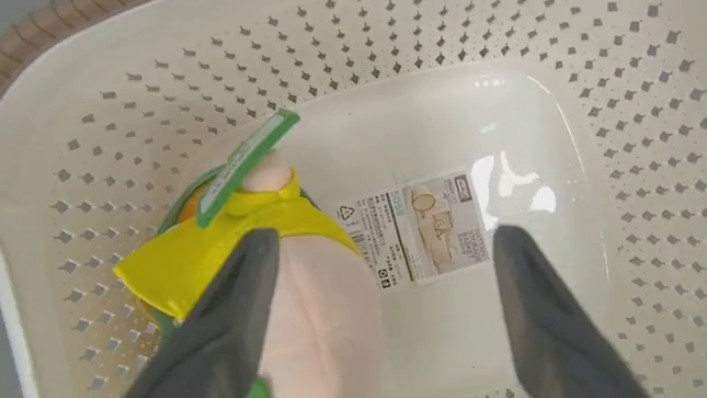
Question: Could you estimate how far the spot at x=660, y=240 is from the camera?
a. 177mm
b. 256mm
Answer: b

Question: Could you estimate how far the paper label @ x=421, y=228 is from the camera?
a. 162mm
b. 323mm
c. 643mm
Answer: b

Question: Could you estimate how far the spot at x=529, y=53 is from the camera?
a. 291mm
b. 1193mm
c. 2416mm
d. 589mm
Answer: a

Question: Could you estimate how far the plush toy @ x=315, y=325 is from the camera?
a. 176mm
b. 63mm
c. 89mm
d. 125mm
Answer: a

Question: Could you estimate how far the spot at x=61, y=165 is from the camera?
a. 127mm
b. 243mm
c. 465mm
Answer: b

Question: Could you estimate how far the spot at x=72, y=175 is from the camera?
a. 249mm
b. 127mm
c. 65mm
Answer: a

